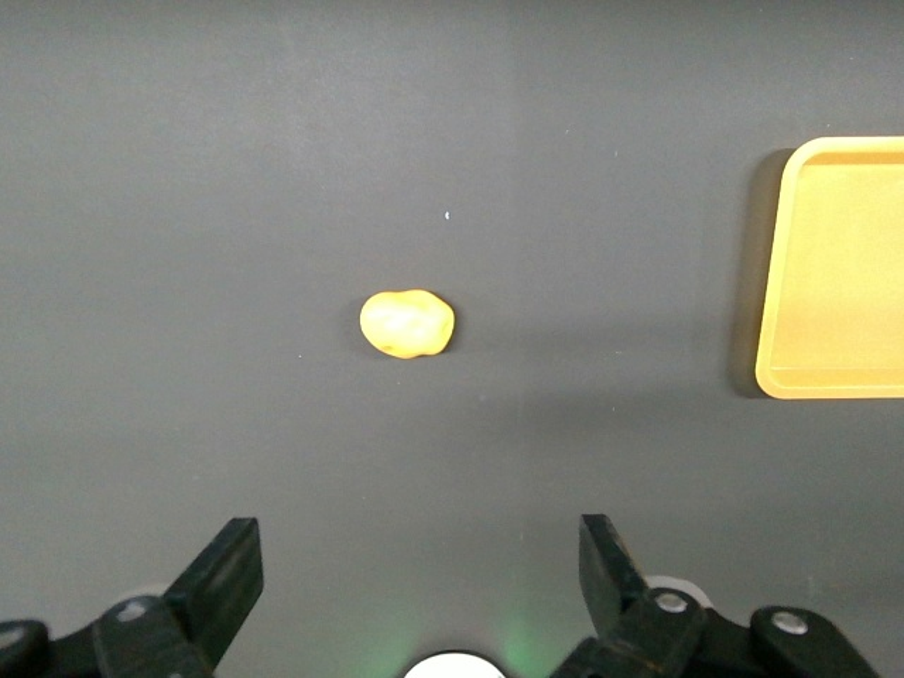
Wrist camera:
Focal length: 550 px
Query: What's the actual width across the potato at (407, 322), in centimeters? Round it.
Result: 10 centimeters
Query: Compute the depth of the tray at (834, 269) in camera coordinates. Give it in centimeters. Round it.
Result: 57 centimeters
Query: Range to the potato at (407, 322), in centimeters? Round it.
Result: 53 centimeters
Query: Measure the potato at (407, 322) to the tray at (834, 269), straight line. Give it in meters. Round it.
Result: 0.45 meters
